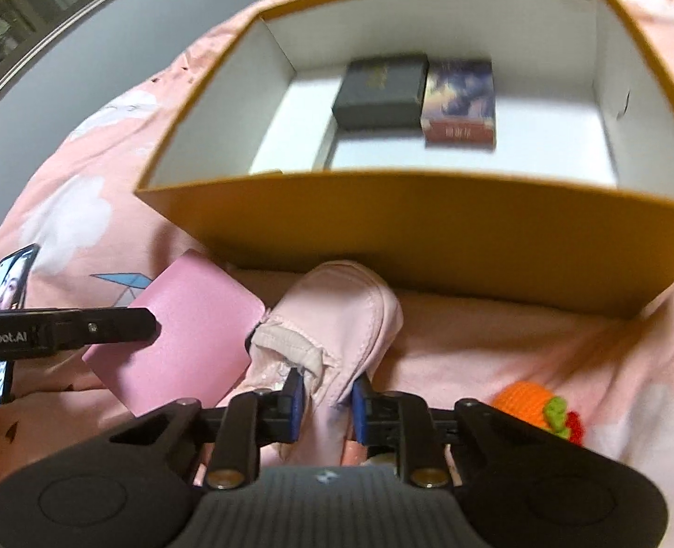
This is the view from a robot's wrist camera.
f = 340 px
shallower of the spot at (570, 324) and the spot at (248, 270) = the spot at (570, 324)
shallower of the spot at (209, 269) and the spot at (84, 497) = the spot at (84, 497)
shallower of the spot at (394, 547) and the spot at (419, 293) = the spot at (394, 547)
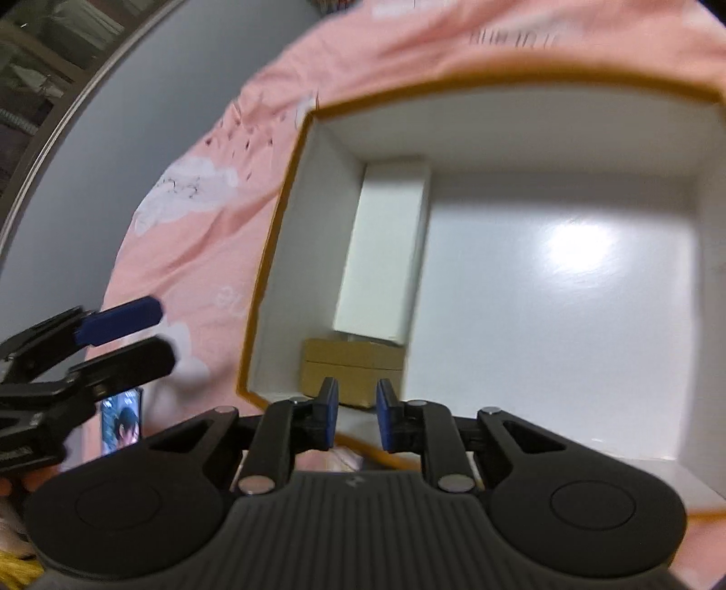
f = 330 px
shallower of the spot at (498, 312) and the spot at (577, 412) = the spot at (577, 412)
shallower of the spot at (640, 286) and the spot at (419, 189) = the spot at (640, 286)
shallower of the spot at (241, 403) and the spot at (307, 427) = the spot at (307, 427)
